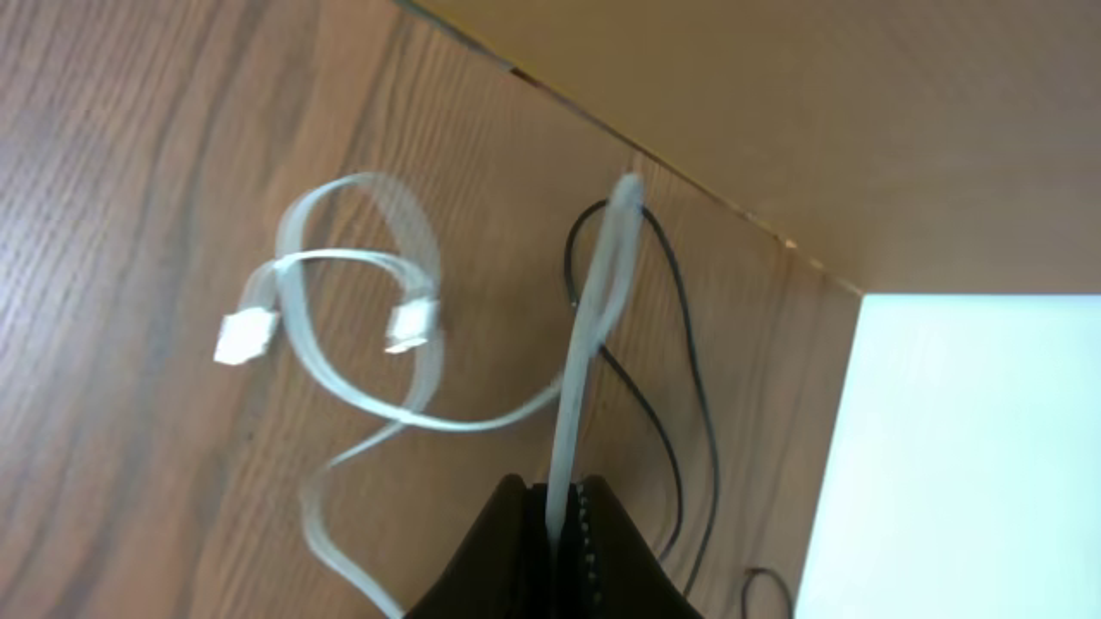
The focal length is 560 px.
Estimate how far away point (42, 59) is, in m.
0.256
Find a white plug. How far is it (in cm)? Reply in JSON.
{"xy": [246, 334], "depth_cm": 30.2}
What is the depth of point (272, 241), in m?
0.308
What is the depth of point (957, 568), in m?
0.474
